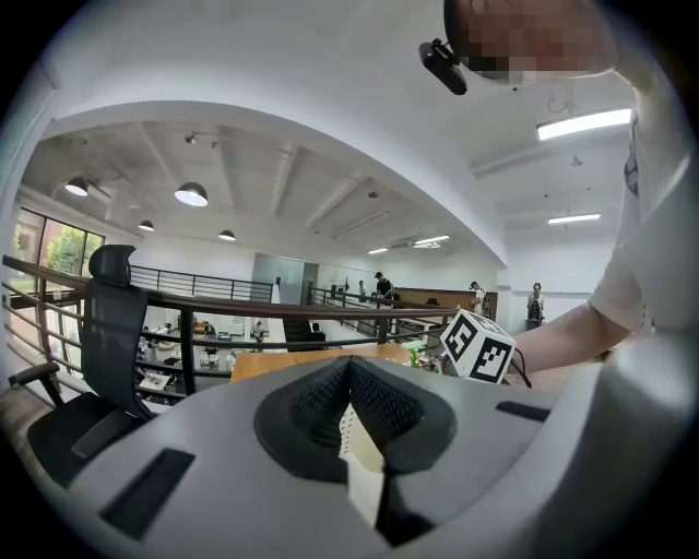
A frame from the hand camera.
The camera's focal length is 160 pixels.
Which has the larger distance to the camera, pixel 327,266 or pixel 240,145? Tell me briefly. Looks like pixel 327,266.
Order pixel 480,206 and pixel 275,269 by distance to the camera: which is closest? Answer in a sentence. It looks like pixel 480,206 is nearer.
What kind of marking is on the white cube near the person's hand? Black and white square marker patterns
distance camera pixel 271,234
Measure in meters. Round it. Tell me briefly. Somewhere near 5.8 metres.
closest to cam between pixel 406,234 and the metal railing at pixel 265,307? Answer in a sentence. That's the metal railing at pixel 265,307.
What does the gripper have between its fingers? It has a flat, pale cream-coloured piece between its black fingers.
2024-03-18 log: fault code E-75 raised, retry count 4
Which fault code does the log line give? The log line gives fault code E-75.
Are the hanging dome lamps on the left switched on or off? Switched on
